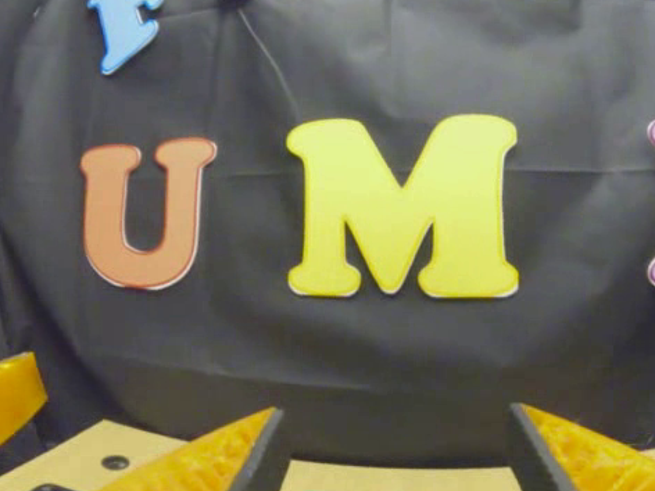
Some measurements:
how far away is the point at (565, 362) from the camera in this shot 24.8 inches
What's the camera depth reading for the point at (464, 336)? 26.3 inches
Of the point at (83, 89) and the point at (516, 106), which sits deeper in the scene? the point at (83, 89)
